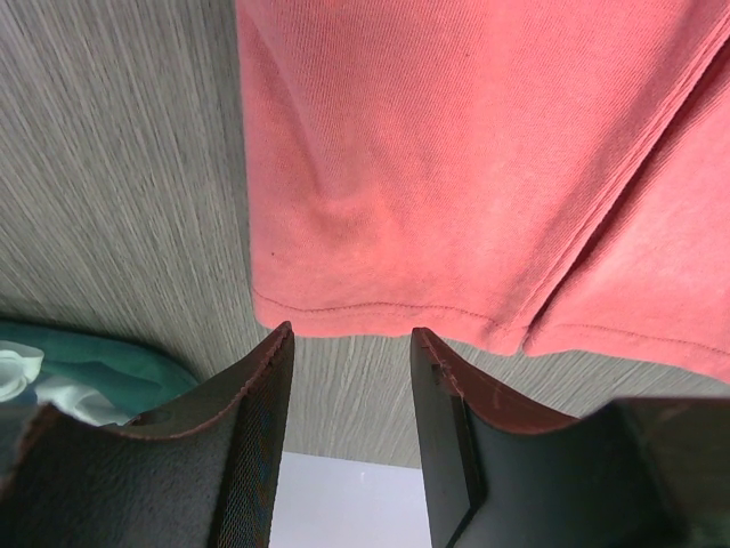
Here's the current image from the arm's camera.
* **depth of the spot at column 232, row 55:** 13 centimetres
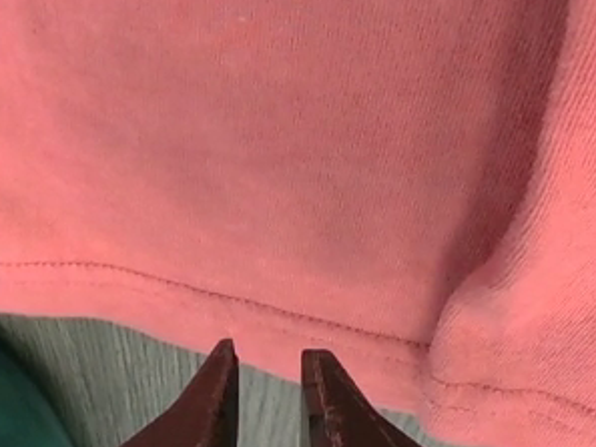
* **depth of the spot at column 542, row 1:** 10 centimetres
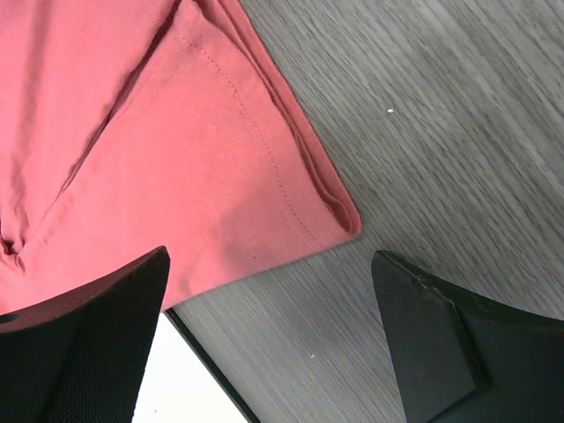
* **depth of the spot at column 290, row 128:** 15 centimetres
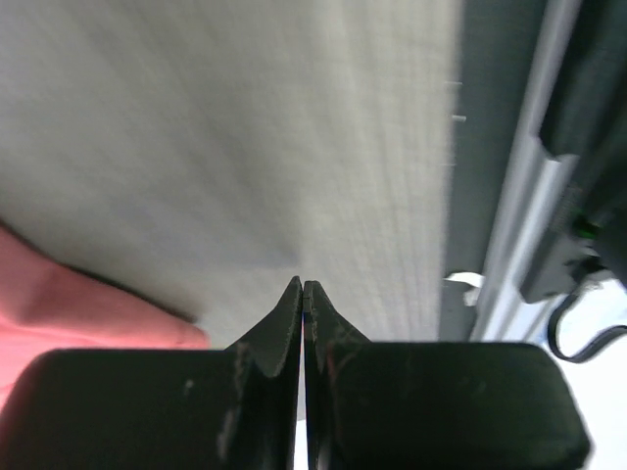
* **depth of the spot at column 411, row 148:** 12 centimetres
